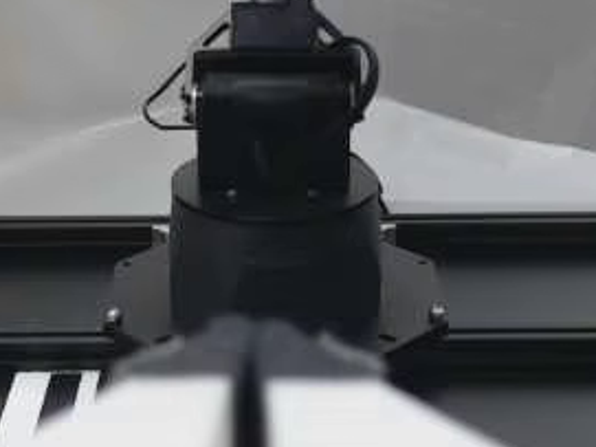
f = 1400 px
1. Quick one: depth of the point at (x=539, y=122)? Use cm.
102.5 centimeters
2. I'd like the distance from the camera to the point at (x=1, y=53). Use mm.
973 millimeters
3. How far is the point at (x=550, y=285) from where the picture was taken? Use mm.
838 millimeters
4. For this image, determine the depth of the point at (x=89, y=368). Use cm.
74.1 centimeters
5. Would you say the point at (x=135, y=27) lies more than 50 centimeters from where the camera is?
Yes
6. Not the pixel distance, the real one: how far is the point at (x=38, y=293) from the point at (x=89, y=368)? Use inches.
3.9 inches
